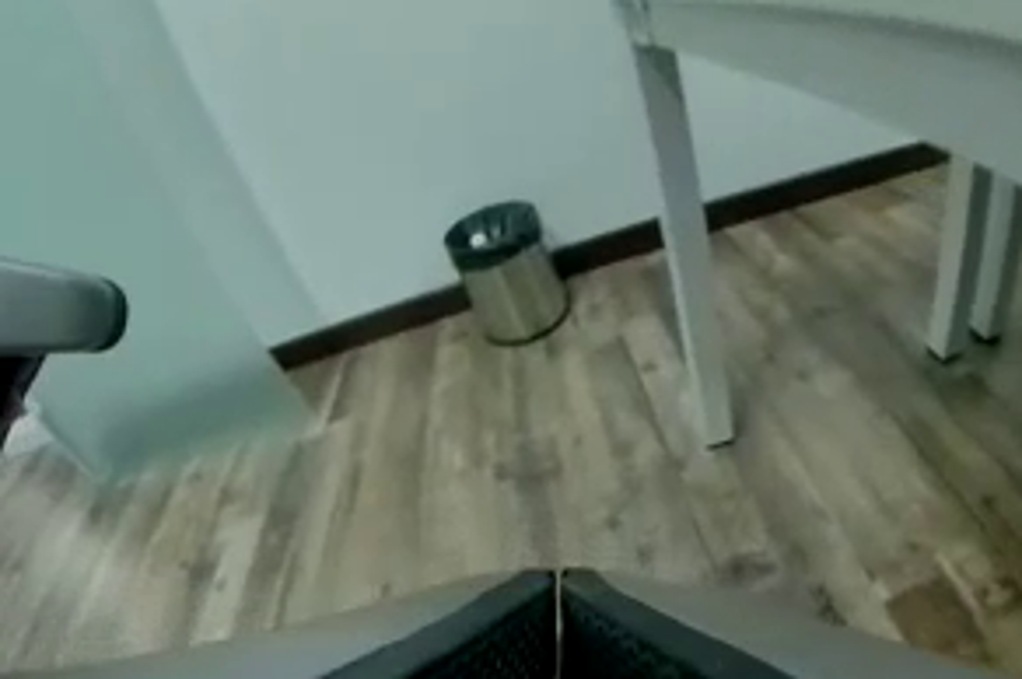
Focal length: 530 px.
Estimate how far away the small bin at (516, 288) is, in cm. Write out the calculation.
Real span ~ 35.0 cm
Edge pixels: (483, 211), (536, 337)
Span in pixels = sqrt((536 - 483)**2 + (337 - 211)**2) = 137 px
Depth = focal length * real span / span in pixels = 530 * 35.0 / 137 = 135.4 cm
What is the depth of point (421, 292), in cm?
148.3
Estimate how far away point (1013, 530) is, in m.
0.62
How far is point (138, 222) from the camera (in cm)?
95.9
